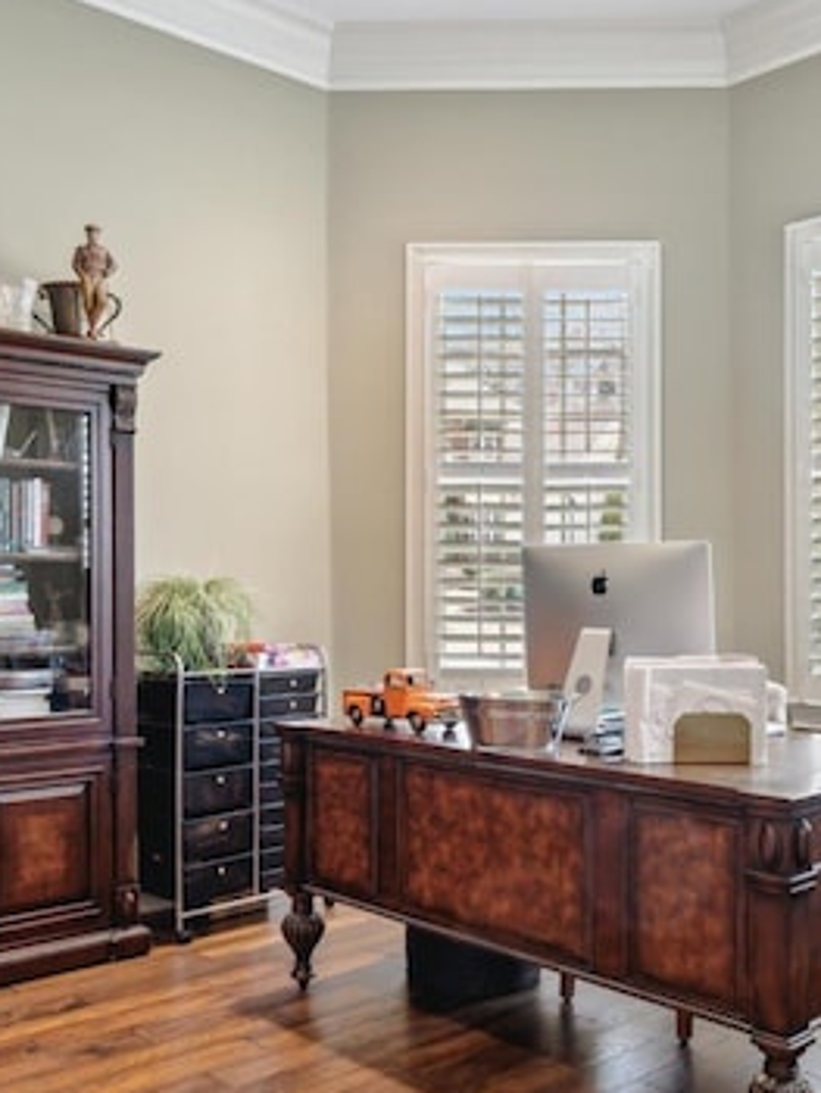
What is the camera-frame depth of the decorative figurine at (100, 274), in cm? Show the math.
Edge pixels: (87, 225), (106, 337)
Physical size across the line of sight ≈ 38.9 cm
Size in pixels = √((106 - 87)² + (337 - 225)²) = 114 px
Focal length ≈ 1170 px
Distance = focal length × physical size / size in pixels = 1170 × 38.9 / 114 = 399.2 cm
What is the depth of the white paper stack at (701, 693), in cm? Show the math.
Edge pixels: (624, 708), (768, 708)
Physical size across the line of sight ≈ 33.4 cm
Size in pixels = 768 - 624 = 144 px
Distance = focal length × physical size / size in pixels = 1170 × 33.4 / 144 = 271.4 cm
